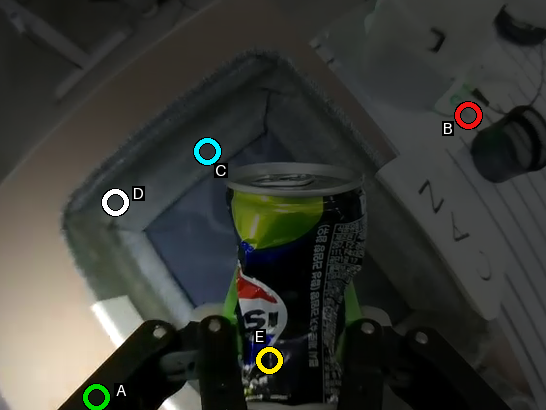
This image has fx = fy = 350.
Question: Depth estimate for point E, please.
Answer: approx. 110mm

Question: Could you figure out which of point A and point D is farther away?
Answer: point D

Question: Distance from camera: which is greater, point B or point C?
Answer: point B

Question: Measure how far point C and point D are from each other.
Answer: approx. 93mm

